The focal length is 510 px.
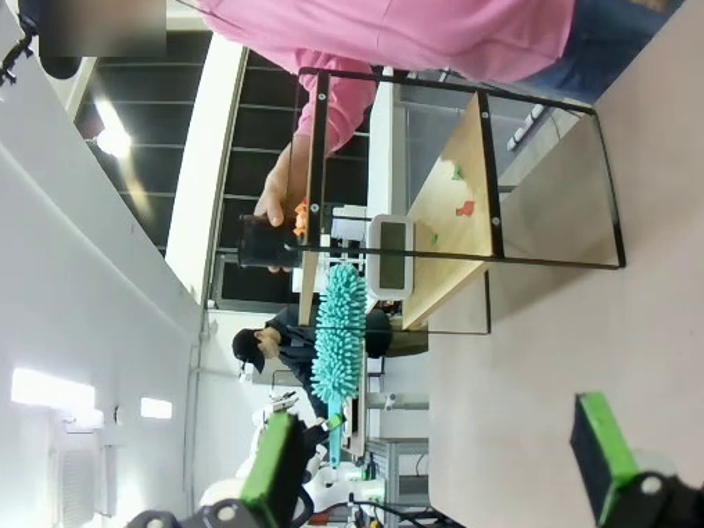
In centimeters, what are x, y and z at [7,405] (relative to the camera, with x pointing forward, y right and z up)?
(221.3, -186.7, -74.8)

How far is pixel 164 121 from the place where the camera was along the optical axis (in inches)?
199.82

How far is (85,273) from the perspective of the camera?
10.285ft

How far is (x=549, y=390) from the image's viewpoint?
66.0cm

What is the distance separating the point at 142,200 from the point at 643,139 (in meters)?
5.17

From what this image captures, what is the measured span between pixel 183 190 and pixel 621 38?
16.261 feet

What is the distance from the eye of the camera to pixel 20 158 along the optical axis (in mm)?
2231

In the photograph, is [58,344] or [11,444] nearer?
[11,444]

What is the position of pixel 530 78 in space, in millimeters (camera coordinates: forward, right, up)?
(710, 272, 287)

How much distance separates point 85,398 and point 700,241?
361.7cm

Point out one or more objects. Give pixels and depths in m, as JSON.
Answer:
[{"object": "shelf", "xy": [470, 191], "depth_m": 0.542}]

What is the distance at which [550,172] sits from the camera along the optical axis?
71.1 centimetres

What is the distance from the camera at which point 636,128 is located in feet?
1.62

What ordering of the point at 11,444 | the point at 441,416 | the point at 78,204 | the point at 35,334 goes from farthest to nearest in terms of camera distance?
the point at 78,204, the point at 35,334, the point at 11,444, the point at 441,416

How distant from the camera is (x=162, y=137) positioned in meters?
5.06

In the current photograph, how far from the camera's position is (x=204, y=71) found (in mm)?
5215

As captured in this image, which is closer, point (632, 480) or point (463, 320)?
point (632, 480)

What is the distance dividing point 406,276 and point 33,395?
2692 mm
